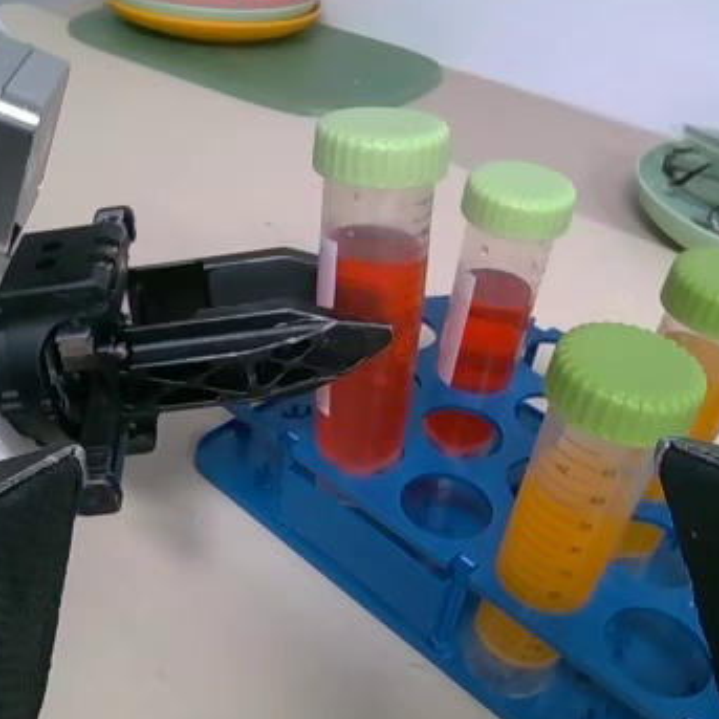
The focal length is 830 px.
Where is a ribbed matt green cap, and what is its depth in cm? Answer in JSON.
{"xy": [372, 149], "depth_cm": 19.5}
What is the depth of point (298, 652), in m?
0.256
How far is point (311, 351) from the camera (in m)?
0.215
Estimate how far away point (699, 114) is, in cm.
61.8
